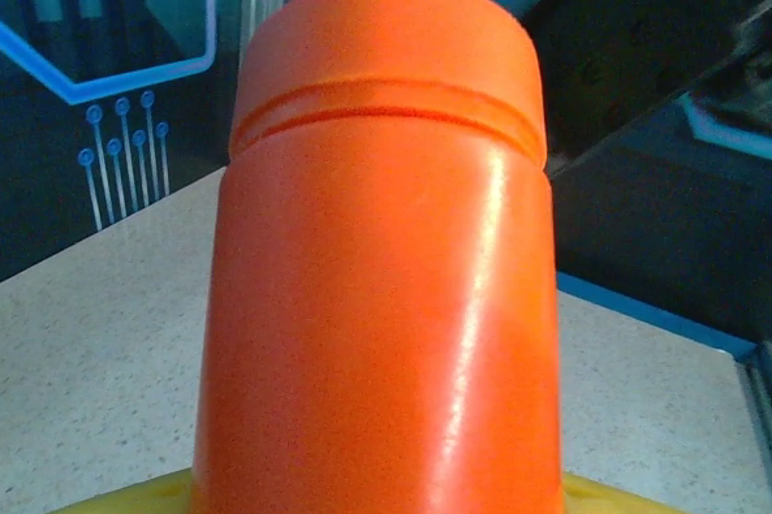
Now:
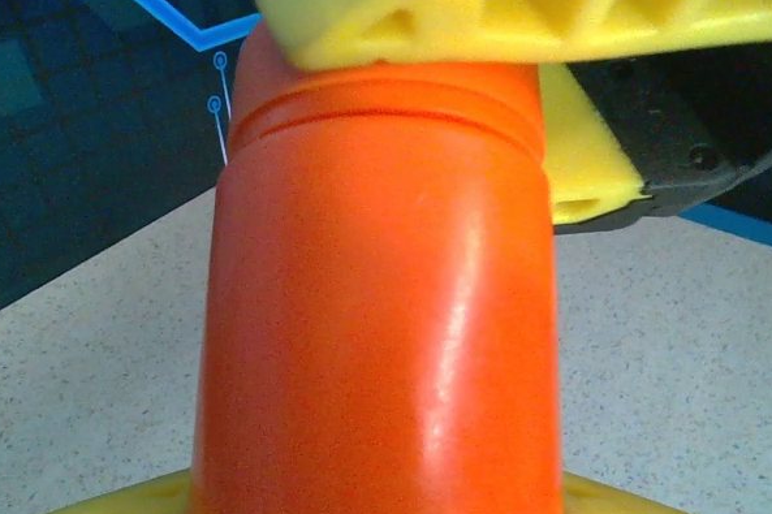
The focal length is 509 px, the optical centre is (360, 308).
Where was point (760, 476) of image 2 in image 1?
hidden
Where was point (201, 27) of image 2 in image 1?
[74, 81]
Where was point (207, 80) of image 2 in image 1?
[79, 132]
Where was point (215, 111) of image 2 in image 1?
[87, 163]
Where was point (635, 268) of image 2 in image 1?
hidden
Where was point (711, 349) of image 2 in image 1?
hidden
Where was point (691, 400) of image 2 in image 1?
hidden
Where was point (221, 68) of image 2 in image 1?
[95, 122]
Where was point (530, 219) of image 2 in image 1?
moved
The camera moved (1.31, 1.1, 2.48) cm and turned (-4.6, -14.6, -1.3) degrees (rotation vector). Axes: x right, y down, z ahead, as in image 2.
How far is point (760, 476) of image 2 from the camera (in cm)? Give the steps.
In image 1: hidden, so can't triangulate
Depth by eye: about 32.7 cm
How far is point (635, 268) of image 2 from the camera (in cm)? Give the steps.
In image 1: hidden, so can't triangulate
Depth by eye: about 47.7 cm
